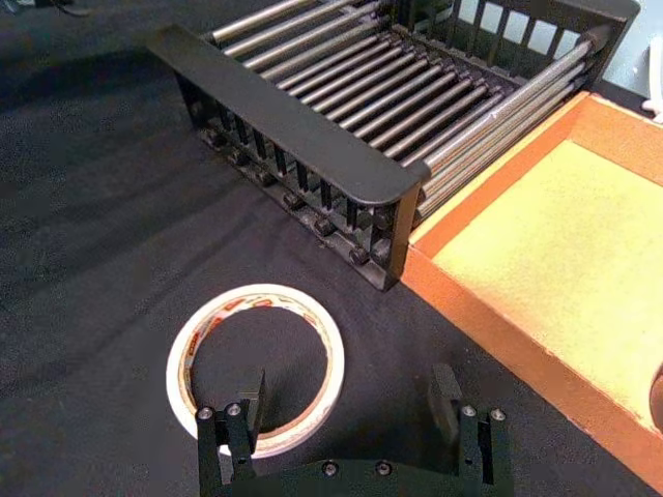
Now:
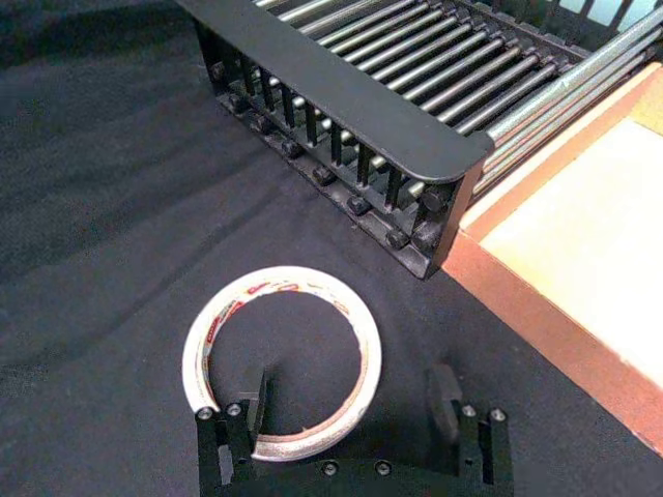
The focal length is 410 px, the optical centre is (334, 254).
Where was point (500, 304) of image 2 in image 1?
[451, 310]
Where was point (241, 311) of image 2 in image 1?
[220, 326]
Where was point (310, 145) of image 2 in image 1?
[280, 174]
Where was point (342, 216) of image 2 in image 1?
[311, 237]
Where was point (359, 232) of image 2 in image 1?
[326, 251]
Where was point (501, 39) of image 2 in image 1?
[454, 72]
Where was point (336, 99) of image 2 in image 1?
[292, 138]
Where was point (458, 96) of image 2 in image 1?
[416, 125]
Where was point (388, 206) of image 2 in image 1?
[350, 226]
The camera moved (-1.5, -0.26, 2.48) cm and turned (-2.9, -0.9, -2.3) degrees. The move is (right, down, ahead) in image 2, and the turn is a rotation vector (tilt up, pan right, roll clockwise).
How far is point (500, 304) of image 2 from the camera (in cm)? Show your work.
In image 1: (451, 310)
Lens distortion: small
Corrected for the turn = (451, 310) rotated by (2.9, 0.9, 2.3) degrees = (455, 294)
Shift in x = 455 − 500 = -45 px
Pixels from centre = 455 − 334 = 121 px
Depth = (focal length × move right − pixels from centre × move ahead) ÷ shift = (410 × (-1.5) − 121 × 2.48) ÷ (-45) = (-615 − 300.08) ÷ (-45) = -915.08 ÷ (-45) = 20.3 cm
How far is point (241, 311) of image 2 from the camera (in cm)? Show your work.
In image 1: (220, 326)
Lens distortion: small
Corrected for the turn = (220, 326) rotated by (2.9, 0.9, 2.3) degrees = (225, 300)
Shift in x = 225 − 241 = -16 px
Pixels from centre = 225 − 334 = -109 px
Depth = (focal length × move right − pixels from centre × move ahead) ÷ shift = (410 × (-1.5) − (-109) × 2.48) ÷ (-16) = (-615 − (-270.32)) ÷ (-16) = -344.68 ÷ (-16) = 21.5 cm
